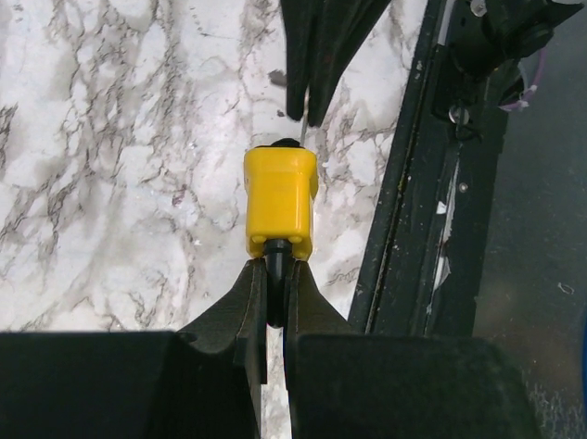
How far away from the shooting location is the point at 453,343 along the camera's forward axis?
0.107ft

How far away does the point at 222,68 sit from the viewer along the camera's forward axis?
0.405 meters

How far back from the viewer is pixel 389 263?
0.416m

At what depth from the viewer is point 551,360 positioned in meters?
0.445

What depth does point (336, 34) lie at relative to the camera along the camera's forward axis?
0.144 metres

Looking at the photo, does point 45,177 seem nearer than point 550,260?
Yes

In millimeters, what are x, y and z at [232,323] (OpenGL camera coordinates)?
(-14, -24, -82)

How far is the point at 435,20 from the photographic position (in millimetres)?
502

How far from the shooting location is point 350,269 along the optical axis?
1.312 ft

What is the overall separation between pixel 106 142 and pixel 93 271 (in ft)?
0.416

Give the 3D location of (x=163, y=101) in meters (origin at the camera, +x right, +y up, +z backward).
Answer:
(-0.135, 0.123, -0.381)

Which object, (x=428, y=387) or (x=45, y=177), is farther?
(x=45, y=177)

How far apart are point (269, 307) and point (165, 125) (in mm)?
323

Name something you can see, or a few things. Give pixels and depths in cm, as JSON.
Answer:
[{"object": "black frame rail", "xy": [414, 182], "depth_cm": 44.5}]

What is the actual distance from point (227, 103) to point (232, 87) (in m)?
0.020

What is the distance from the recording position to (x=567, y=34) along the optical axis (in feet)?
1.850

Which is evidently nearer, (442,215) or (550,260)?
(442,215)

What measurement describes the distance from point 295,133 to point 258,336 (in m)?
0.351
